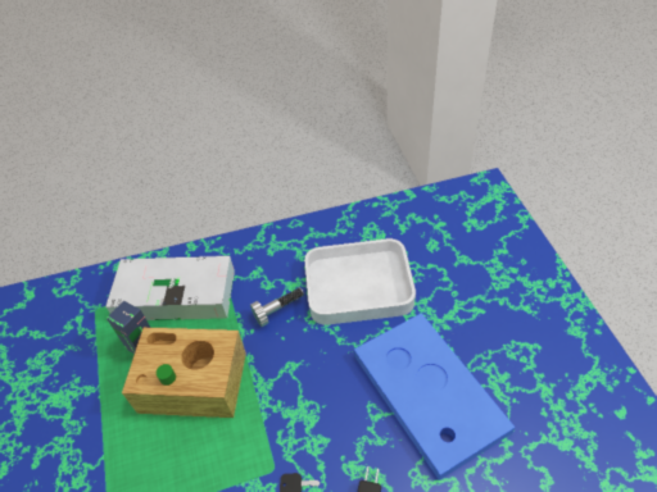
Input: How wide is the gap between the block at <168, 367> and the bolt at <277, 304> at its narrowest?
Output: 4.4 centimeters
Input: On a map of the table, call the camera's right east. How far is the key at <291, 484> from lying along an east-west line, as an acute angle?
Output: 1 deg
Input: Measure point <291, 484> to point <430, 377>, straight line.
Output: 23.1 centimeters
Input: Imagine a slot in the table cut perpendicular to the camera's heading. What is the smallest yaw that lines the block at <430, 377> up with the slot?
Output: 61 deg
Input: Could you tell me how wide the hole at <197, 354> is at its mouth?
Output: 4.5 centimeters
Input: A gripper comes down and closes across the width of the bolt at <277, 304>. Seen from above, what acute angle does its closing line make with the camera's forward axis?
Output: 32 deg
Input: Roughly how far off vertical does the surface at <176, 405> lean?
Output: 0 deg
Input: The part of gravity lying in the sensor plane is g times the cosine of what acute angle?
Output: 50 deg
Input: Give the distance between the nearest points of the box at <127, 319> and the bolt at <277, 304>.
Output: 14.7 centimeters
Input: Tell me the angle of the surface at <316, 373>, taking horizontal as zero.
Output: 0 deg
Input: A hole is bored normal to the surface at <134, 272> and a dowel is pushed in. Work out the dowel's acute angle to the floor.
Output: 90 deg
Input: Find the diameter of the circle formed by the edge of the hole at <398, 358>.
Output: 3.5 centimeters
